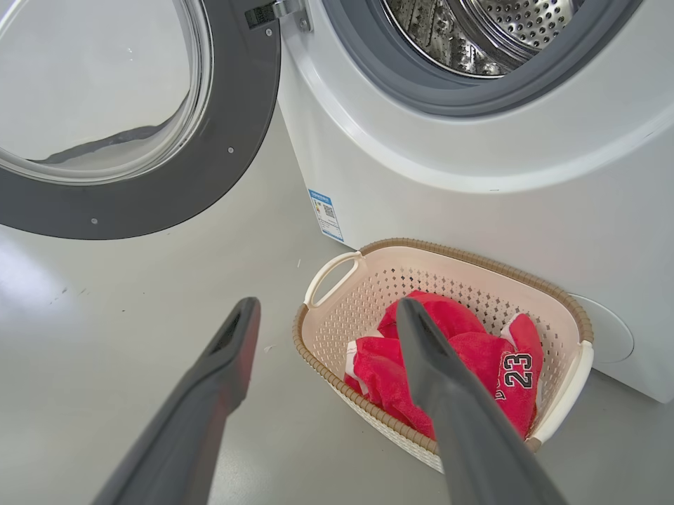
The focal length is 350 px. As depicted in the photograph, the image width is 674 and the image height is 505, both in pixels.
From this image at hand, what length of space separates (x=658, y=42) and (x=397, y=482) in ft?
1.414

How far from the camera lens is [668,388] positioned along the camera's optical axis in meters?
0.327

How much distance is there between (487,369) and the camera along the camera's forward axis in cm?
34.9

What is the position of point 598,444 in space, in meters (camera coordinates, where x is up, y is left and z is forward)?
(-0.194, -0.264, 0.353)

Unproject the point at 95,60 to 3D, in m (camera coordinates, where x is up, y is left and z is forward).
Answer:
(0.195, 0.244, 0.324)

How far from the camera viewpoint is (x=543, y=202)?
31.7cm

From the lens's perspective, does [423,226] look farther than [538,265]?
Yes

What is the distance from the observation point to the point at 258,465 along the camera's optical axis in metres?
0.414

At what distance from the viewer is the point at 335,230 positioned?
25.82 inches

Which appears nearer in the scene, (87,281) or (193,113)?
(193,113)

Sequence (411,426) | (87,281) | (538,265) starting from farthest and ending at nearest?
1. (87,281)
2. (538,265)
3. (411,426)

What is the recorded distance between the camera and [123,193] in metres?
0.410

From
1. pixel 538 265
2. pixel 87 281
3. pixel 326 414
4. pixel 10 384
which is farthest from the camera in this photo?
pixel 87 281

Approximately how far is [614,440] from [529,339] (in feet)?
0.448

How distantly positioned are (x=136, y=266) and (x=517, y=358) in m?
0.841

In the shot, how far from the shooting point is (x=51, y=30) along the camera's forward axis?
0.293 metres

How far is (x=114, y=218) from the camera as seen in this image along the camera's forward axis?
42.4 cm

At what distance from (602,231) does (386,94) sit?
25.2cm

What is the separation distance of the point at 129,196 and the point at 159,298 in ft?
1.215

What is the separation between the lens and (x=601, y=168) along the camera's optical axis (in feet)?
0.876

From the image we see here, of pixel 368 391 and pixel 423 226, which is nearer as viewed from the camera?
pixel 368 391

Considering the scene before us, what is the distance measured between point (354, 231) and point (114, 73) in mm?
402

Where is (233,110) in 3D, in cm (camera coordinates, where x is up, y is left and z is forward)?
(17.6, 13.0, 41.7)
